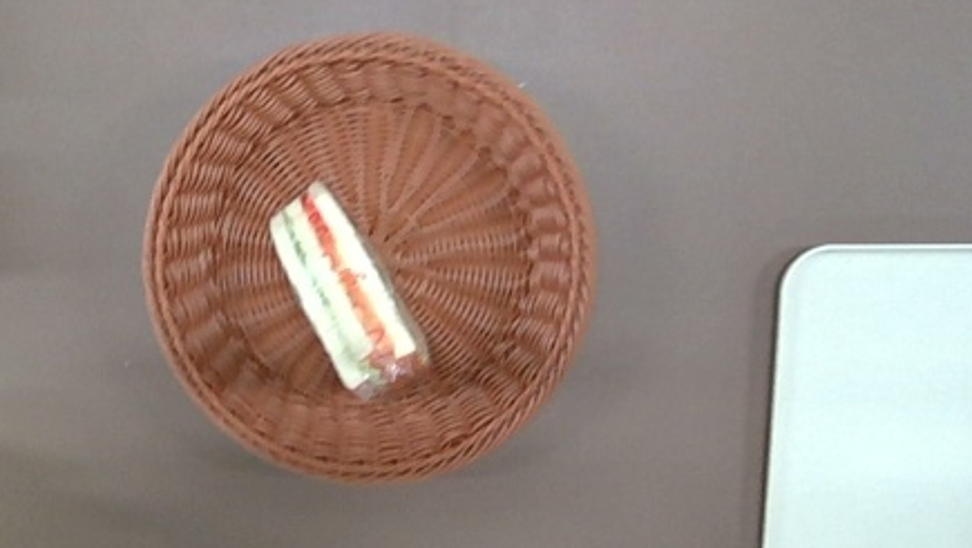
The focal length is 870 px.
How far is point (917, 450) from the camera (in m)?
0.642
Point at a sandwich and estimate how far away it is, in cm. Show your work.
Position in the image: (345, 291)
Endpoints: (305, 311), (378, 268)
Size in the image = sqrt((378 - 305)**2 + (311 - 268)**2) = 85 px
Physical size ~ 5.2 cm
Distance = focal length * physical size / size in the image = 870 * 5.2 / 85 = 53.2 cm
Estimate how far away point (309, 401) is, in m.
0.620
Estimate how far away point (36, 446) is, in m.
0.641
